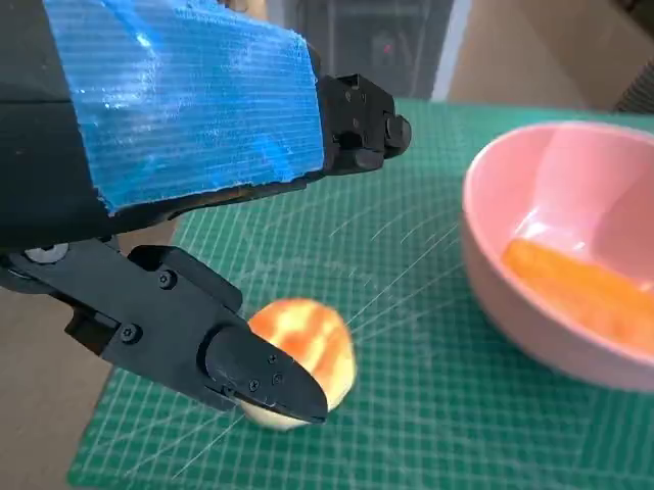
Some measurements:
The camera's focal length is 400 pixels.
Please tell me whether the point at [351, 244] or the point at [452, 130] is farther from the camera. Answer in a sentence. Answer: Checking the point at [351, 244] against the point at [452, 130], the farther from the camera turns out to be the point at [452, 130].
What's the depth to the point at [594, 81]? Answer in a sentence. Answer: The point at [594, 81] lies at roughly 170.9 centimeters from the camera.
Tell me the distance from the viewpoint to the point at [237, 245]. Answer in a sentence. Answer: The range from the camera to the point at [237, 245] is 33.9 centimeters.
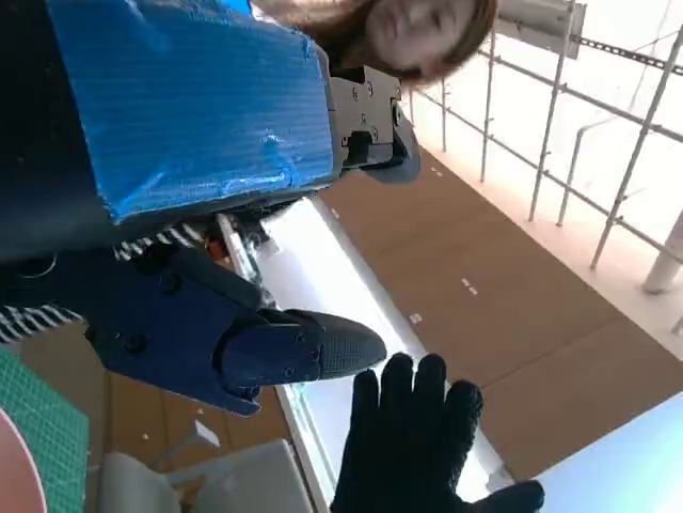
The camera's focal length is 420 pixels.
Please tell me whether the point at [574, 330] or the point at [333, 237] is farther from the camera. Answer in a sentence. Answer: Checking the point at [574, 330] against the point at [333, 237], the farther from the camera turns out to be the point at [333, 237].
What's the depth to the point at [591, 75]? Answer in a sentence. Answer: The point at [591, 75] lies at roughly 248.0 centimeters from the camera.
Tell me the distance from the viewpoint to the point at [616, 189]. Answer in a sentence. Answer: The range from the camera to the point at [616, 189] is 258.7 centimeters.
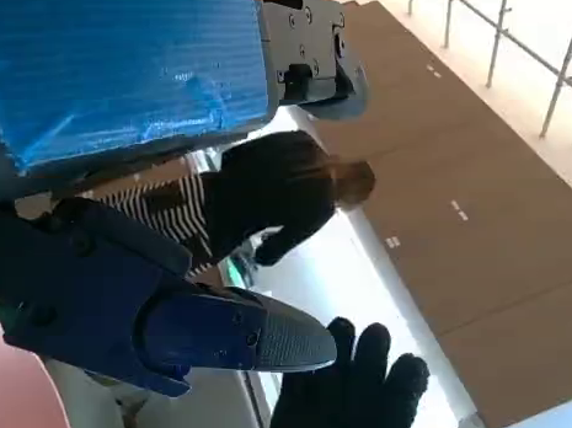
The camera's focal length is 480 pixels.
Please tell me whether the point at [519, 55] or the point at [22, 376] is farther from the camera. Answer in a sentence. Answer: Checking the point at [519, 55] against the point at [22, 376], the farther from the camera turns out to be the point at [519, 55].
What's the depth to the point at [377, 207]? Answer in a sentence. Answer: The point at [377, 207] lies at roughly 235.7 centimeters from the camera.
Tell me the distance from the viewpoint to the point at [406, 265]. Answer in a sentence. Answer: The range from the camera to the point at [406, 265] is 213.6 centimeters.
